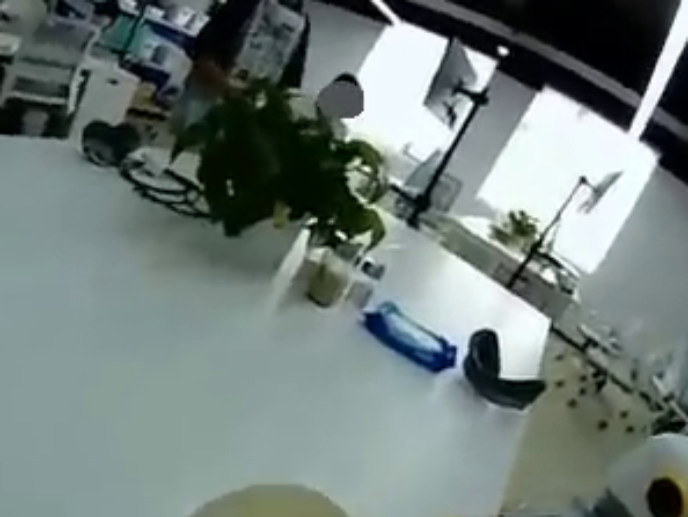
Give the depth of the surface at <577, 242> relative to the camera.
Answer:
5.30m
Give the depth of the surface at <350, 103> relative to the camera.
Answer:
2.44m
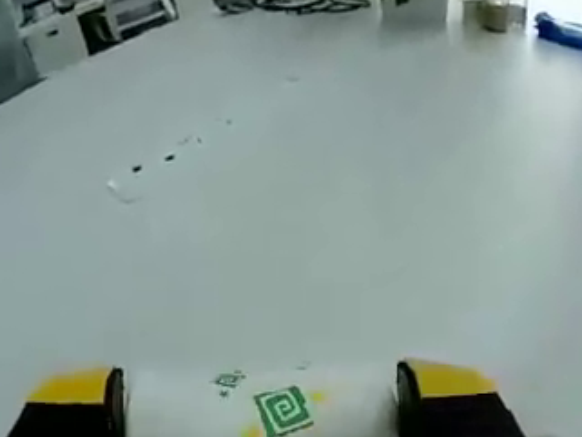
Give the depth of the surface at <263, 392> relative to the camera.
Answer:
0.11m
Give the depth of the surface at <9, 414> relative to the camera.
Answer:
0.17m
